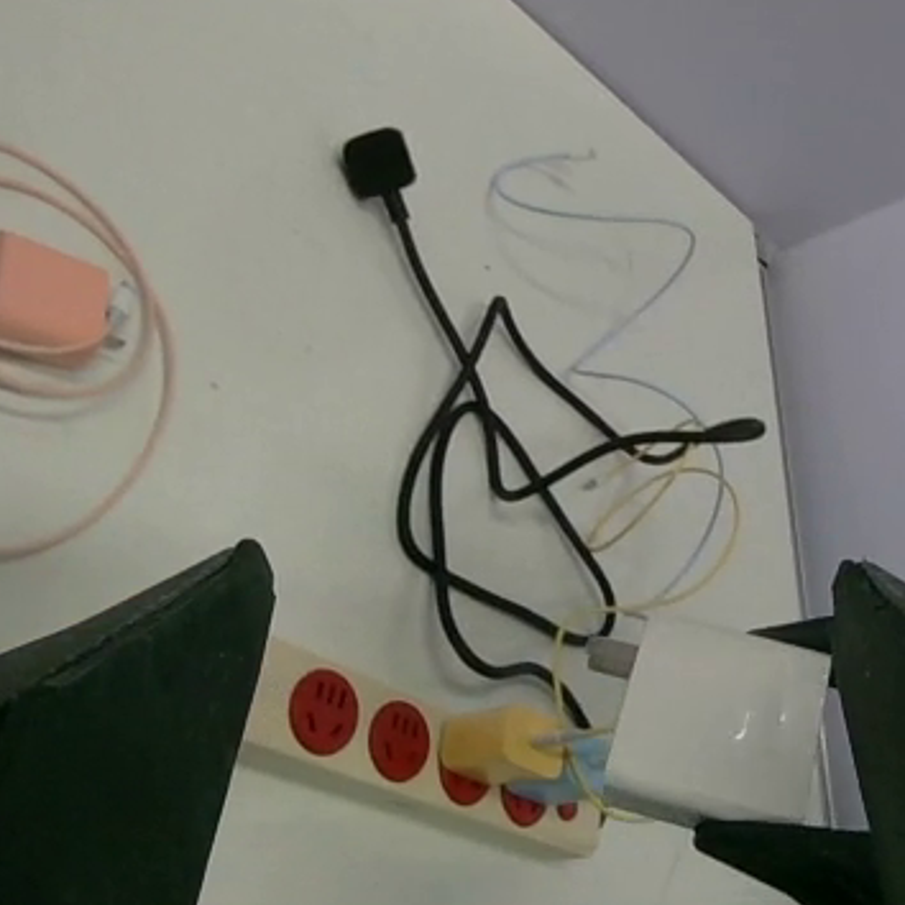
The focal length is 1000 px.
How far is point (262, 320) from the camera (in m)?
0.502
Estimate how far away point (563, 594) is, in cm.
64.0
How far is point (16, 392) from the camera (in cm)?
39.3
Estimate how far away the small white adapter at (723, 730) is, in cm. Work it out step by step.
Real size ≈ 5.5 cm
Endpoints: (621, 709), (816, 751)
Size in the image = sqrt((816 - 621)^2 + (751 - 709)^2) = 199 px
Distance from the camera = focal length * real size / size in the image = 1000 * 5.5 / 199 = 27.6 cm
